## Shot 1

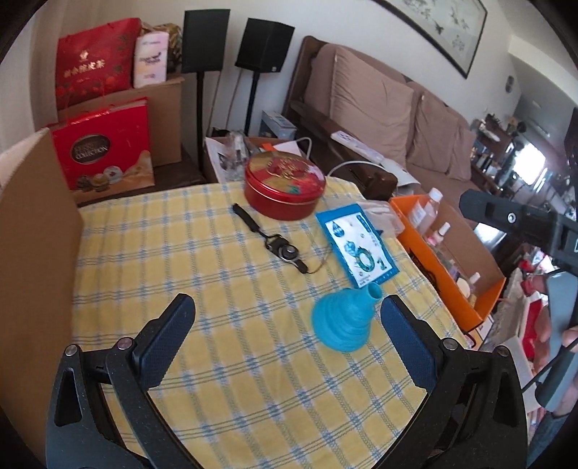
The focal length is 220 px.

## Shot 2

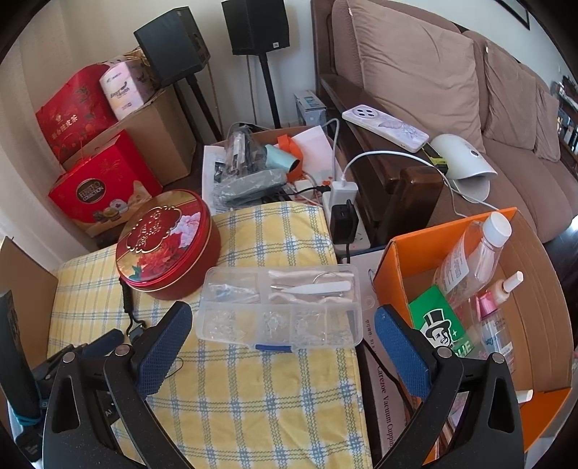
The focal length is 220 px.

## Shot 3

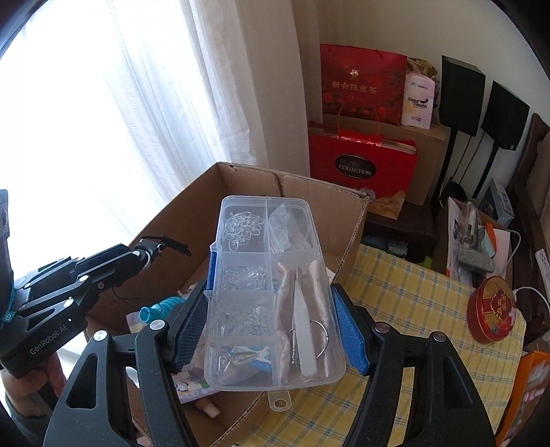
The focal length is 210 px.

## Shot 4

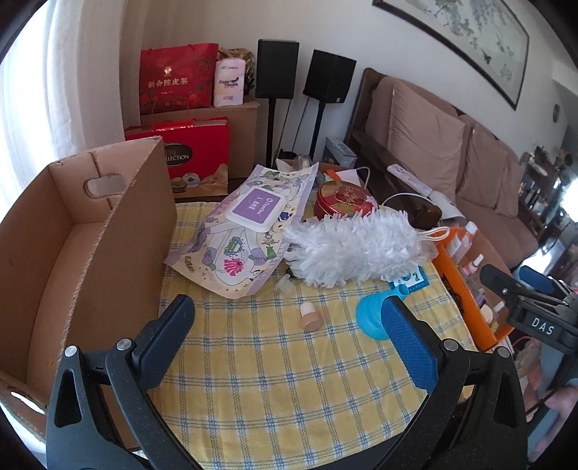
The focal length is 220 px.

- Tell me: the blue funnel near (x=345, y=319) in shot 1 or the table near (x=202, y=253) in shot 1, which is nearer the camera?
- The blue funnel.
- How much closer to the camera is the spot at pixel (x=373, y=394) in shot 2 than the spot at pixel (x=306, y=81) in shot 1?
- 70.1cm.
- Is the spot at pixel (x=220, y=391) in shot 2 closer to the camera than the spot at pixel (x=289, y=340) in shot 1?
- Yes.
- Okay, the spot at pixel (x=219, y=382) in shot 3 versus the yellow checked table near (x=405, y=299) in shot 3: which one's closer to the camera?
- The spot at pixel (x=219, y=382) in shot 3.
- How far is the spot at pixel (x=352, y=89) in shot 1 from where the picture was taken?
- 76.5cm.
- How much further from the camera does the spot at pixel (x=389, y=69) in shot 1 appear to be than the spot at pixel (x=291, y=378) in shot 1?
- 71.0cm.
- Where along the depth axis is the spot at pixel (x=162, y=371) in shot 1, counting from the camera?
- 6.5cm.
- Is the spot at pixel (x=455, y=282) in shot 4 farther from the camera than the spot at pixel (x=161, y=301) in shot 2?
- Yes.
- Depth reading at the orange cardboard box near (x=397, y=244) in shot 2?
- 19.5cm.
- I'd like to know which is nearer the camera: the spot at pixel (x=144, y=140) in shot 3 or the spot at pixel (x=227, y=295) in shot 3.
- The spot at pixel (x=227, y=295) in shot 3.
